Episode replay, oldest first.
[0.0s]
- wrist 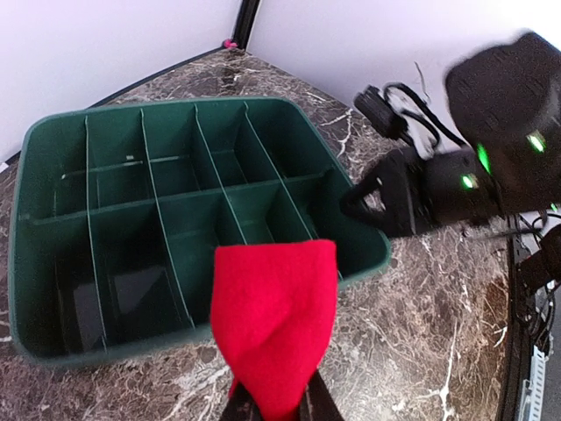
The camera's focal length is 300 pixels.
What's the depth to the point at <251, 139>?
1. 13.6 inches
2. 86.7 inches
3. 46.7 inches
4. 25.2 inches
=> 1.
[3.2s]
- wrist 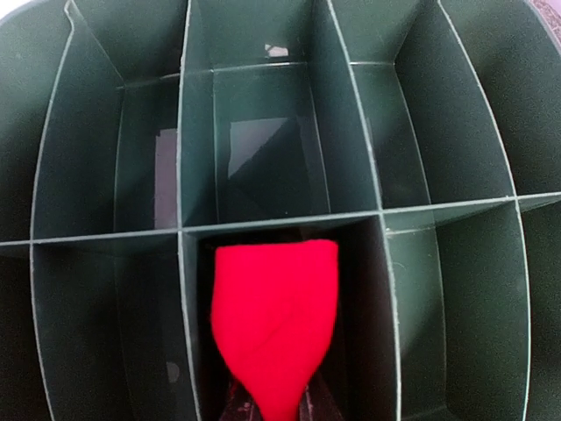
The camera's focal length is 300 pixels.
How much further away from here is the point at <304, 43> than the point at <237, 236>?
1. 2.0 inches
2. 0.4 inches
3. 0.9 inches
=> 1.
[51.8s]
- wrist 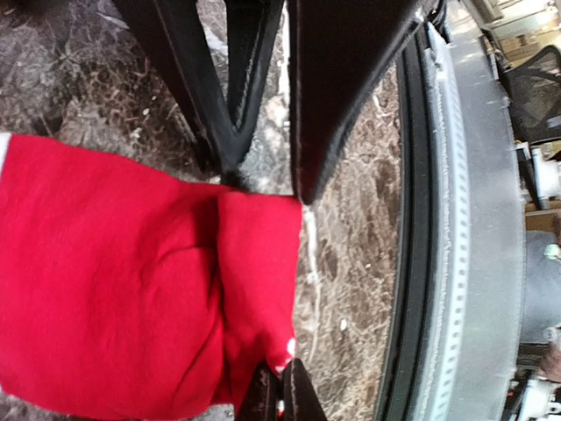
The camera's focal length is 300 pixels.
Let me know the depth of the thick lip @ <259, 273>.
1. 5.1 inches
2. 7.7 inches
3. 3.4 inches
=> 3.
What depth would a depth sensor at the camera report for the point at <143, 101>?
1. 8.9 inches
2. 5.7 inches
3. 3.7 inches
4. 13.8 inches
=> 3.
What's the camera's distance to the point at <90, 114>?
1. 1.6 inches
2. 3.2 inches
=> 2.
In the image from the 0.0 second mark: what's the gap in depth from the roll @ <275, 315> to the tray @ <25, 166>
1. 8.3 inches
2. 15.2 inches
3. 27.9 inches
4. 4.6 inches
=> 4.
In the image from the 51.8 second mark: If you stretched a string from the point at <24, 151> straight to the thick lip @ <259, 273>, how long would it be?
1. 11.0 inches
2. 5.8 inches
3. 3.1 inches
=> 3.
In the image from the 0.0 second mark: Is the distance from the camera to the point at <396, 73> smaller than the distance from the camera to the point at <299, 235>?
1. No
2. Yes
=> 1.
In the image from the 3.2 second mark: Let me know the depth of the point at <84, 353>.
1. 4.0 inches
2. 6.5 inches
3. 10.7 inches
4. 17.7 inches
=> 1.
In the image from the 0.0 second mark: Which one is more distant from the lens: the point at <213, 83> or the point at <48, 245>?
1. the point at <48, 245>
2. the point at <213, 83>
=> 2.
